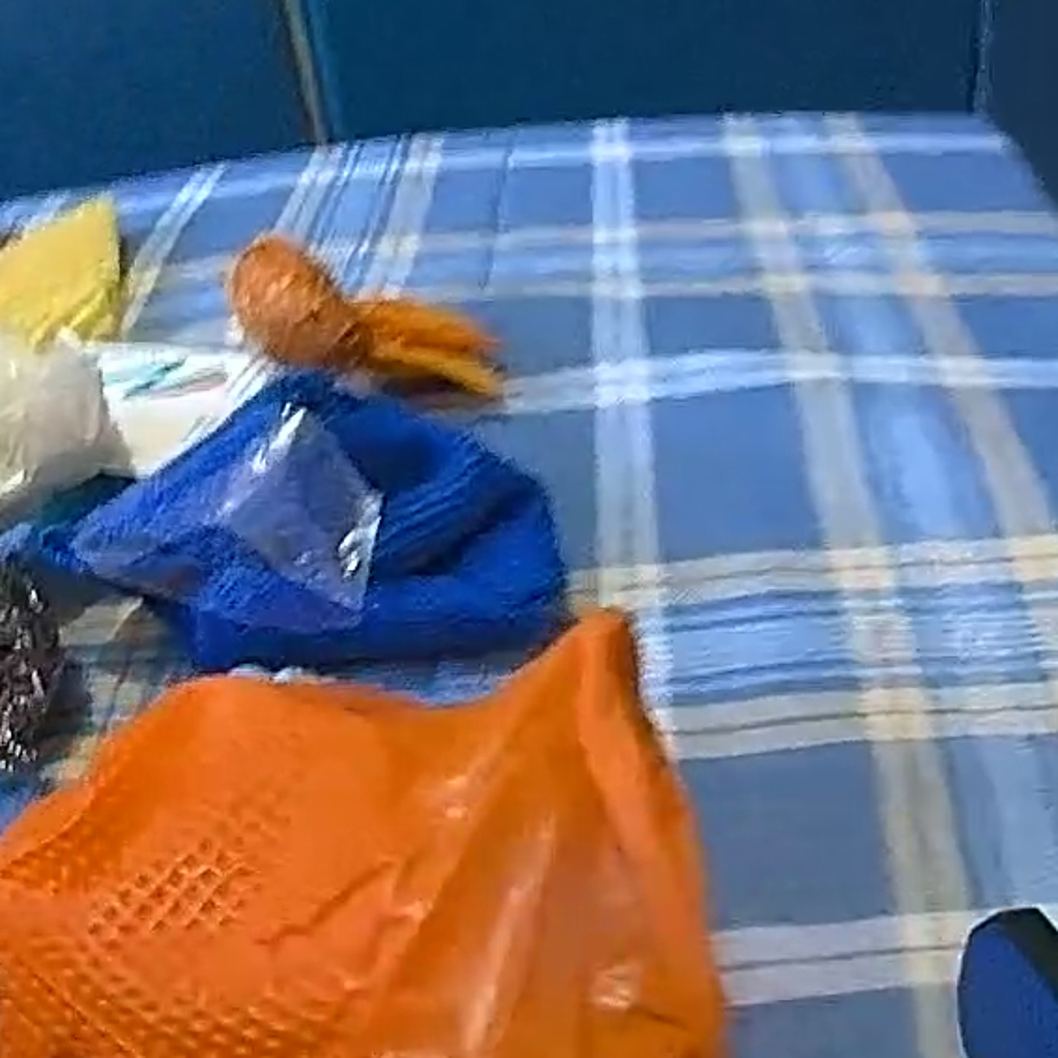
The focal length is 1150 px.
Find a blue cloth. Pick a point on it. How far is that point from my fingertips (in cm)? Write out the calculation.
Where the fingertips would meet: at (496, 900), depth ≈ 12.9 cm
Blue cloth: at (468, 574), depth ≈ 21.9 cm
Ahead = object depth − fingertip depth = 21.9 − 12.9 = 9.0 cm
Right of the fingertips ≈ -0.5 cm
Down from the fingertips ≈ -3.8 cm
Distance = √(ahead² + right² + down²) = √(9.0² + (-0.5)² + (-3.8)²) = 9.8 cm
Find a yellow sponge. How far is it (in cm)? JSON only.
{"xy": [51, 279], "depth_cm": 34.0}
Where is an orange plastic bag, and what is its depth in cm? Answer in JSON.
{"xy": [331, 937], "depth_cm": 12.8}
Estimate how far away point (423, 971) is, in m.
0.124
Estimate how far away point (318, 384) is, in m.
0.227
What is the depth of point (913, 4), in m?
0.664
